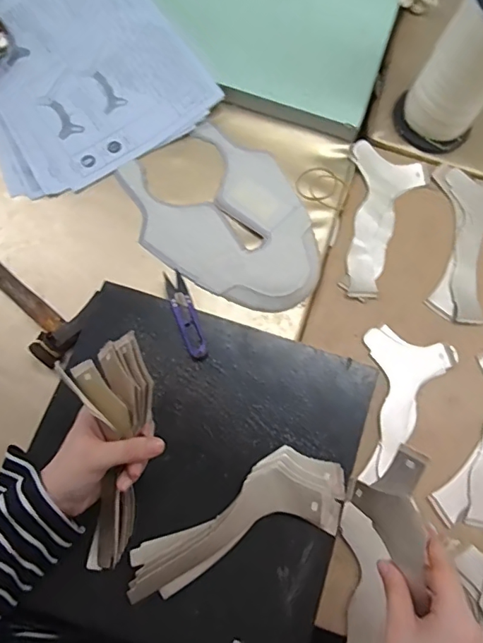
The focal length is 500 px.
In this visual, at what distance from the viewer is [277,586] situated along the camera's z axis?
1.455ft

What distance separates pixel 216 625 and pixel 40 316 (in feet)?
1.092

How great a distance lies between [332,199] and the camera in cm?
58.0

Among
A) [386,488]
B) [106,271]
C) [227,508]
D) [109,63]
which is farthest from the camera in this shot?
[109,63]

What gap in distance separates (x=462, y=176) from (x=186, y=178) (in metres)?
0.328

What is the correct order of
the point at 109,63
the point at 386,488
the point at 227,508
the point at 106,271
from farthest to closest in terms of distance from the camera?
the point at 109,63, the point at 106,271, the point at 227,508, the point at 386,488

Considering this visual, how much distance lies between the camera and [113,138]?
0.578m

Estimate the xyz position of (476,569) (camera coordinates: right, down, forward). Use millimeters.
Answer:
(223, 235, 471)

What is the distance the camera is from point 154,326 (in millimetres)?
504

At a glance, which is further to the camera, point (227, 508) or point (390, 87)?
point (390, 87)

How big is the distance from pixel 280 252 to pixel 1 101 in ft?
1.247

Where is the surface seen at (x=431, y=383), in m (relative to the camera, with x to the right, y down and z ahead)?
(0.202, 0.066, 0.527)

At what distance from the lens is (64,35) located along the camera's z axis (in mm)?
586

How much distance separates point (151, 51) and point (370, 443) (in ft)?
1.653

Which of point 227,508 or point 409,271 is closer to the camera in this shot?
point 227,508

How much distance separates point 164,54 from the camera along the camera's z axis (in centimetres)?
57.7

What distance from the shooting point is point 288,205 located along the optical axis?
1.851 ft

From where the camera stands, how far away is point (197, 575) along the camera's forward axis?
441mm

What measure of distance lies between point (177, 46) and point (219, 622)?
1.980 feet

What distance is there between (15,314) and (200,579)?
31.7cm

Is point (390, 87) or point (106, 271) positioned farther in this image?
point (390, 87)

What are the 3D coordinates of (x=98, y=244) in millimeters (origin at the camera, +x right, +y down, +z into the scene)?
(-156, -84, 542)

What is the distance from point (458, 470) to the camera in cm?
50.1
